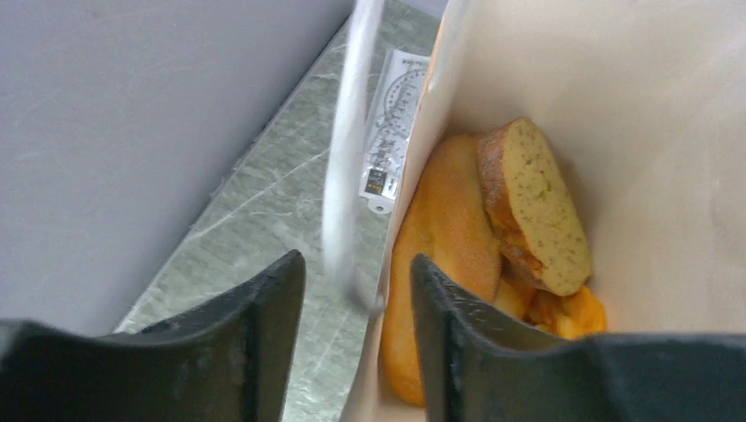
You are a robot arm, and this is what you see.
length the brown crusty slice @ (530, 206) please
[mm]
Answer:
106 mm
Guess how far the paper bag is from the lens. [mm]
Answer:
207 mm
